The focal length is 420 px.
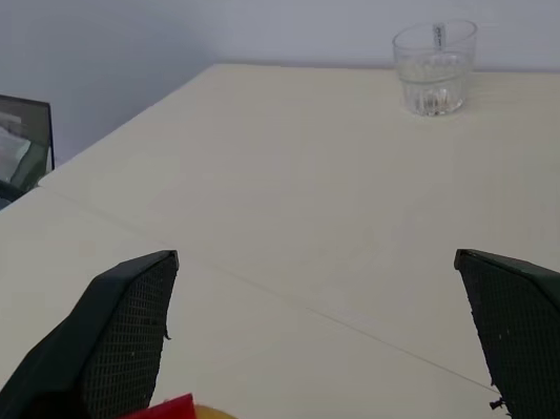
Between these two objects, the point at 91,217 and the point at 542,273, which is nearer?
the point at 542,273

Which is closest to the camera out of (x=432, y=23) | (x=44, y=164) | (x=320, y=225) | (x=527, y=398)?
(x=527, y=398)

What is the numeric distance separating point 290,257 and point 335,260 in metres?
0.037

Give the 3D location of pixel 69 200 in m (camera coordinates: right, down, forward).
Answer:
(-0.264, -0.012, 0.513)

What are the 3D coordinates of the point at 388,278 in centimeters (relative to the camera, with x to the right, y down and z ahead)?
(7.6, 4.9, 29.1)

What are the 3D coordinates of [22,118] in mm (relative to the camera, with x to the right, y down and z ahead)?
(-505, -180, 803)

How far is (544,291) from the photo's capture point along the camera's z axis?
0.235 feet

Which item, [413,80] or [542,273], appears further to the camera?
[413,80]

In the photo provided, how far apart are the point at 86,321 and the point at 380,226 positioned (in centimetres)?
29.1

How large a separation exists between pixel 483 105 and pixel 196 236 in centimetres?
32.1

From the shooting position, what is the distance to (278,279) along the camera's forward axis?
31.7 cm

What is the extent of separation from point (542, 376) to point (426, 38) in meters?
0.454

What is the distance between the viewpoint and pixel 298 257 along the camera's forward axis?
33.0cm

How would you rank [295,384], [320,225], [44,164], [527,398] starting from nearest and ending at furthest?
1. [527,398]
2. [295,384]
3. [320,225]
4. [44,164]

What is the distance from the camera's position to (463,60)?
1.364 ft

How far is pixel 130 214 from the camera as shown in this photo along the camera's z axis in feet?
1.457

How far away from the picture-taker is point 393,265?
11.77 inches

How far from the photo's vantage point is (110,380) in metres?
0.064

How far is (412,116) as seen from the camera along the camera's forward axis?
1.478 ft

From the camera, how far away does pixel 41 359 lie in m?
0.059

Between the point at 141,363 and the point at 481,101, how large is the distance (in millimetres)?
454

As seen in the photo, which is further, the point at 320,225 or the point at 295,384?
the point at 320,225

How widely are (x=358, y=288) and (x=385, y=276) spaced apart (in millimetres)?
21
